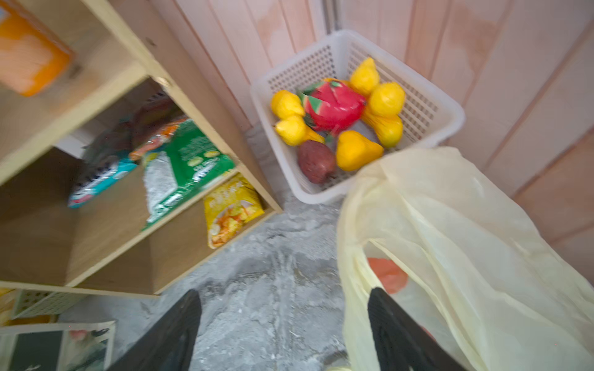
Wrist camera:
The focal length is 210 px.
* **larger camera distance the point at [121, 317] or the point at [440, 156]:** The point at [121, 317].
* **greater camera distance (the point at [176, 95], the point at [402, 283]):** The point at [402, 283].
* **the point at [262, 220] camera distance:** 42 centimeters.
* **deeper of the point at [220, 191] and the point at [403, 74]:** The point at [220, 191].
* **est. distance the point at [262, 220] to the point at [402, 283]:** 26 centimeters.
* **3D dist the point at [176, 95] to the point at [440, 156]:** 30 centimeters.
